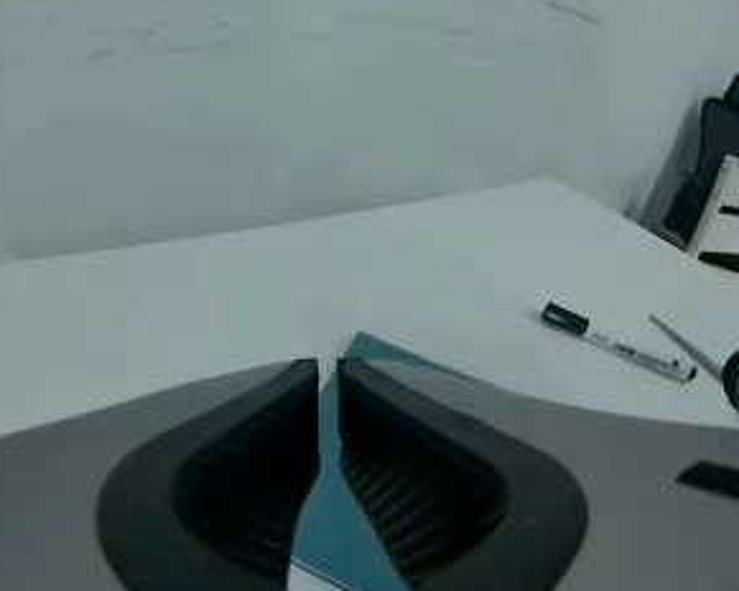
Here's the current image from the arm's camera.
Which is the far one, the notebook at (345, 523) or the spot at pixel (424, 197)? The spot at pixel (424, 197) is further away.
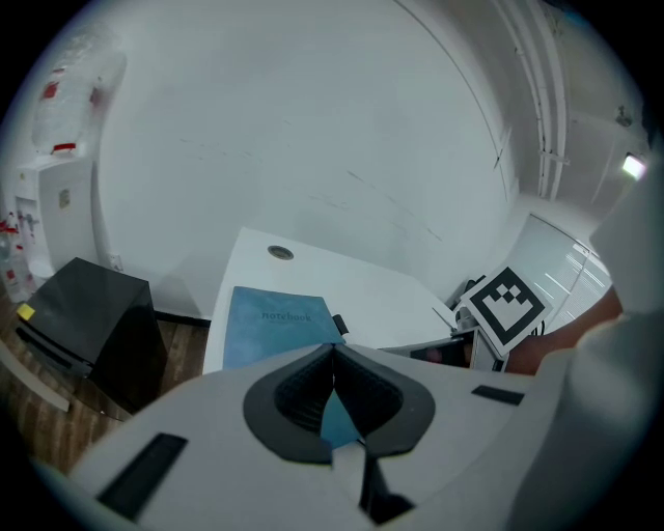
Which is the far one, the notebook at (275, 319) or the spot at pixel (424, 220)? The spot at pixel (424, 220) is further away.
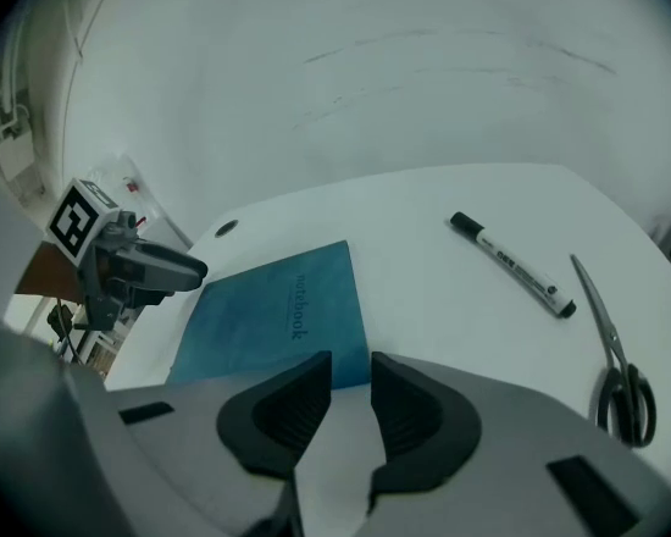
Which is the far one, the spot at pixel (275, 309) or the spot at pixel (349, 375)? The spot at pixel (275, 309) is further away.
